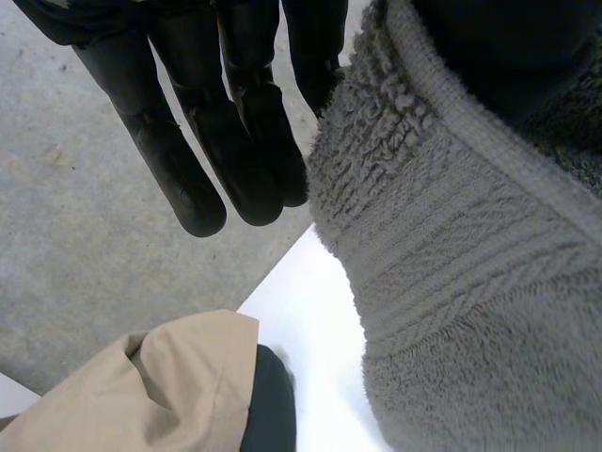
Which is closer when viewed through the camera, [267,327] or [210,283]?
[267,327]

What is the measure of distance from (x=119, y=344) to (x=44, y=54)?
1.665 feet

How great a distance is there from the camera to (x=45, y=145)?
59.0cm

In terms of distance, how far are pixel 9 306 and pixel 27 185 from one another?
0.200 metres

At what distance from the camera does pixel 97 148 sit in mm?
614

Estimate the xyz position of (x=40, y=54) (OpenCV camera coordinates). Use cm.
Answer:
(-41.2, -27.7, 57.8)

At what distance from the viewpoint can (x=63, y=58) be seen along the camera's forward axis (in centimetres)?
58.8

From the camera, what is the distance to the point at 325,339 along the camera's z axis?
1.312 ft

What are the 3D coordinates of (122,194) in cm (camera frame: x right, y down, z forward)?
(-30.8, -6.0, 63.1)

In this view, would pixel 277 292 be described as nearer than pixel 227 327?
No

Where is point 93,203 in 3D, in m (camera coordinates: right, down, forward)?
(-0.352, -0.043, 0.619)

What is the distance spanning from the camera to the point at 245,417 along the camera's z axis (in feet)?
1.010

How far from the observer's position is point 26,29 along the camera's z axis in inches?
22.51

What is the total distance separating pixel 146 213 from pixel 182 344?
34.4cm

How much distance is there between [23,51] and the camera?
1.874ft

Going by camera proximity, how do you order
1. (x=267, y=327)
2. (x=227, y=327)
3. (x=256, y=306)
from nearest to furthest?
1. (x=227, y=327)
2. (x=267, y=327)
3. (x=256, y=306)

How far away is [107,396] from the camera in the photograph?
0.295 m

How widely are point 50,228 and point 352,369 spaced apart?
0.548 meters

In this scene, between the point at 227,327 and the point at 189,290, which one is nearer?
the point at 227,327

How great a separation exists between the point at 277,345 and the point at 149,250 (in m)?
0.320

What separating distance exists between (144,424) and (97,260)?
1.433 ft

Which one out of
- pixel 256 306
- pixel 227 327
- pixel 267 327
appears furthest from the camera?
pixel 256 306

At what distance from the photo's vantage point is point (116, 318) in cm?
64.7
